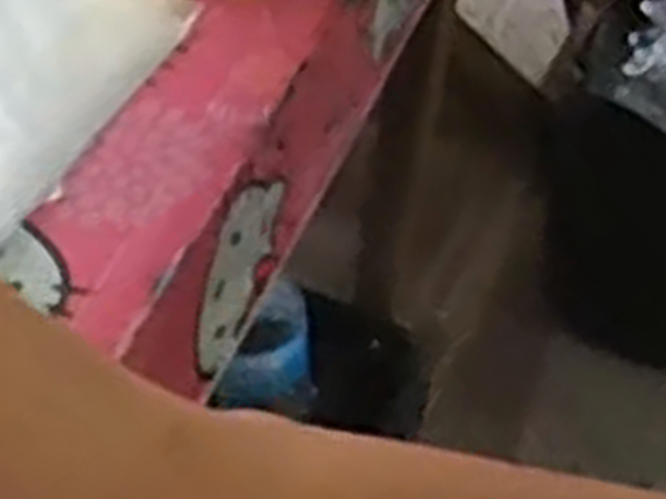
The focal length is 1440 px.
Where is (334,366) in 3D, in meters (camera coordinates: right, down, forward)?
(0.003, 0.095, 1.182)

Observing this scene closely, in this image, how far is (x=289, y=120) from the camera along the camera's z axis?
60.7 centimetres

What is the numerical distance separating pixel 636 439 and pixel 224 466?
115.9 cm

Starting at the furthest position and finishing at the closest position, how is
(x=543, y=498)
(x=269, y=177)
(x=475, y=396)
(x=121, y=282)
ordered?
(x=475, y=396)
(x=269, y=177)
(x=121, y=282)
(x=543, y=498)

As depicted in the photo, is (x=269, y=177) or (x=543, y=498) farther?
(x=269, y=177)

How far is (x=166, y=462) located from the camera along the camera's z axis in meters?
0.29

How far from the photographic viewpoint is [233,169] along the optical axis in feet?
1.88

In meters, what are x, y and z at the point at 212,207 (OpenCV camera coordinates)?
(-0.045, -0.016, 0.562)

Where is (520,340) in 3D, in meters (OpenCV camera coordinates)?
(0.177, 0.086, 1.353)

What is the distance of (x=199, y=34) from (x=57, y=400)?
355mm

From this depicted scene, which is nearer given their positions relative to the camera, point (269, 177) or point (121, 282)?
point (121, 282)

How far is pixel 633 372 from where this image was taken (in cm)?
144.6

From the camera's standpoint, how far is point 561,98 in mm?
1313

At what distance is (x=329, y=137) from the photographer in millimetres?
645

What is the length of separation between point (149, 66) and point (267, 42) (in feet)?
0.16

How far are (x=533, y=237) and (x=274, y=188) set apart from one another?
2.683 feet

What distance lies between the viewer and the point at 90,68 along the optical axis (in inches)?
23.82

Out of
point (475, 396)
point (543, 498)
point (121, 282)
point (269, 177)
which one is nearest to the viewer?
point (543, 498)

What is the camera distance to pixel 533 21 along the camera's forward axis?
1.85m

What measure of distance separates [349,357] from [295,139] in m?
0.58

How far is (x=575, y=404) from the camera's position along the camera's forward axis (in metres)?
1.38

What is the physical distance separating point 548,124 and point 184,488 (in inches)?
42.79
